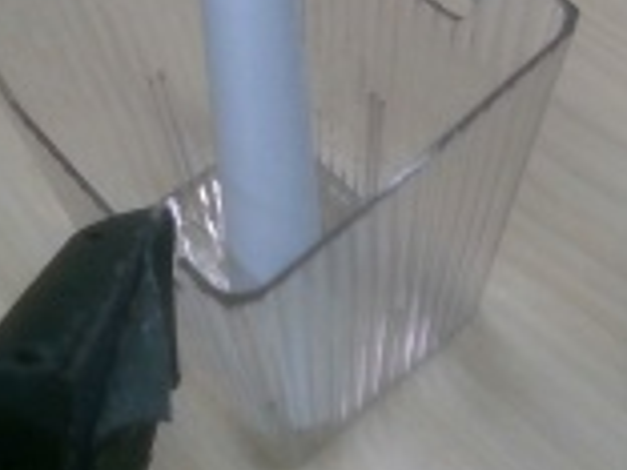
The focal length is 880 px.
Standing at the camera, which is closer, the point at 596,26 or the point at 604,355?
the point at 604,355

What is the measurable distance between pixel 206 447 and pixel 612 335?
4.80 inches

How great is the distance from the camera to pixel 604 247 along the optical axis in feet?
0.895

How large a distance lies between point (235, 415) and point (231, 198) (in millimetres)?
65

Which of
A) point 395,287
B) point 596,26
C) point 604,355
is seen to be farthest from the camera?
point 596,26

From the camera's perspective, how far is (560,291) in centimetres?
26.5

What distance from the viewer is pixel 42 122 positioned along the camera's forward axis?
23.0cm

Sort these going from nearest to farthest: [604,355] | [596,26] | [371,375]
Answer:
[371,375] → [604,355] → [596,26]

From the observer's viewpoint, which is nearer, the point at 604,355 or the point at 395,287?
the point at 395,287

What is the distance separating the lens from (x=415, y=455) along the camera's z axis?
0.240 meters

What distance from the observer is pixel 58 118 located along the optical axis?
23.4 centimetres

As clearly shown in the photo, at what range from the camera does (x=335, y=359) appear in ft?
0.646

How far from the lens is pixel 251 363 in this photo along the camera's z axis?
0.175 m

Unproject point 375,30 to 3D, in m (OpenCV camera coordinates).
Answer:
(0.016, -0.053, 0.225)

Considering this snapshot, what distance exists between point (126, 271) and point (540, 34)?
0.419 feet

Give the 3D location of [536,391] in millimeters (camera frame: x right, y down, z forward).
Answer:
(63, 44, 248)

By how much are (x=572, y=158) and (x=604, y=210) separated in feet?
0.074

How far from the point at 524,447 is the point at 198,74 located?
0.142 m

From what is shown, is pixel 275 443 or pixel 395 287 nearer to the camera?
pixel 395 287

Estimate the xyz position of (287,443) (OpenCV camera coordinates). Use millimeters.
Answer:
(-6, 53, 223)

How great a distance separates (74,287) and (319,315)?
9.4 cm

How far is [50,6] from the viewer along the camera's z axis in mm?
212

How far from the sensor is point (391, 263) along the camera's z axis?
181 mm
